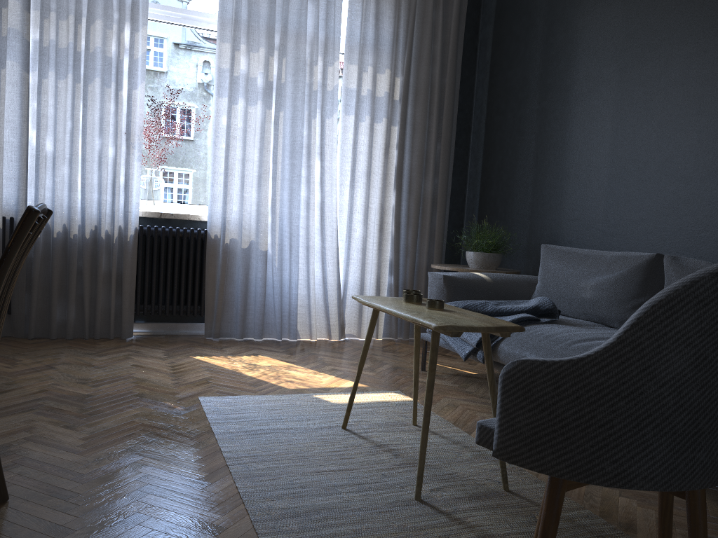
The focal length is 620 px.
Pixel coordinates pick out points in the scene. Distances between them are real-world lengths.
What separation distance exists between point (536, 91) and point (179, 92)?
8.16 feet

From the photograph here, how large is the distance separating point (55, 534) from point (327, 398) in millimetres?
1522

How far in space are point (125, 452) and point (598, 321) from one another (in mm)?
2265

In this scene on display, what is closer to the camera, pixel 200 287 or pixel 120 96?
pixel 120 96

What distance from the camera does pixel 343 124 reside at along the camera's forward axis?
443cm

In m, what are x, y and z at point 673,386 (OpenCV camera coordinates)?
(0.57, 0.20, 1.13)

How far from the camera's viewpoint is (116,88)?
385 centimetres

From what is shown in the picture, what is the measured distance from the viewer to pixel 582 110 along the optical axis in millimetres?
3815

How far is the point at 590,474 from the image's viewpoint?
117 centimetres

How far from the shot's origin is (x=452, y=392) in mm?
3222

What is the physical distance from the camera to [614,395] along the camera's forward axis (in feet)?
3.76

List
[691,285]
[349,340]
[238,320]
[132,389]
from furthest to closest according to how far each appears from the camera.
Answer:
[349,340]
[238,320]
[132,389]
[691,285]

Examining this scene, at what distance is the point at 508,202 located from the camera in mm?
4503

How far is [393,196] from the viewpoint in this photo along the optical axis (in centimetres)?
459

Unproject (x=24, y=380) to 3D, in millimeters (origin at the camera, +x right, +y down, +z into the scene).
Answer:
(-1564, 476, 2904)

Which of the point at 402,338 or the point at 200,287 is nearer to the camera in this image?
the point at 200,287

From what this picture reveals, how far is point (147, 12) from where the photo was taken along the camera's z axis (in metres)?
3.93

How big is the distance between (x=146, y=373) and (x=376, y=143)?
7.58ft

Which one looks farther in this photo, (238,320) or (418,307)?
(238,320)

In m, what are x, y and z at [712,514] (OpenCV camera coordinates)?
(1.10, 0.73, 1.93)

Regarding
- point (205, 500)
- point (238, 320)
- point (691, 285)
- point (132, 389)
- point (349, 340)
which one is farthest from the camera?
point (349, 340)

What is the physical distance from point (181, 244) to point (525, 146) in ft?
8.14

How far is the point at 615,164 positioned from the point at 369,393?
1.92 m
